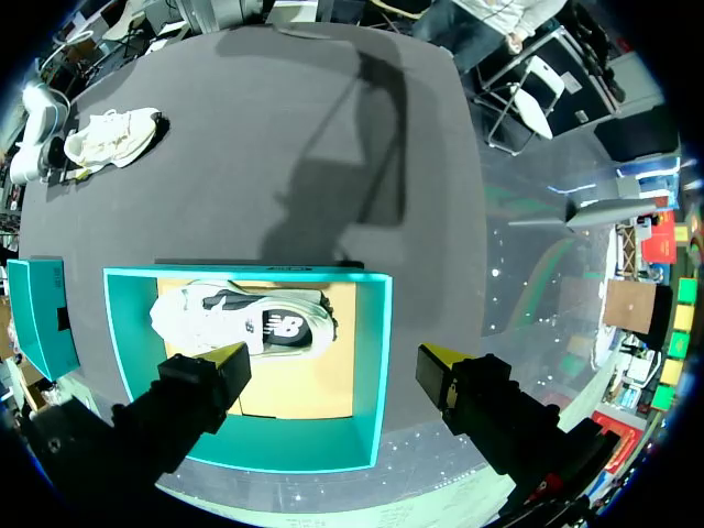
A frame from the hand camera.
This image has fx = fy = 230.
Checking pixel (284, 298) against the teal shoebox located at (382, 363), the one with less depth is the teal shoebox located at (382, 363).
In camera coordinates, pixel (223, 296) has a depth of 28.1cm.
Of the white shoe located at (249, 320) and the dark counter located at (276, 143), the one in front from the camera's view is the white shoe.
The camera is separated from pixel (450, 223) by 41.0cm.
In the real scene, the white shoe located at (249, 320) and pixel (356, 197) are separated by 25.3cm, point to point.
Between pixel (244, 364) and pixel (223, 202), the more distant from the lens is pixel (223, 202).
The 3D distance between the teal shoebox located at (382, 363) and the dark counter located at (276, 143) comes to 37.2cm.
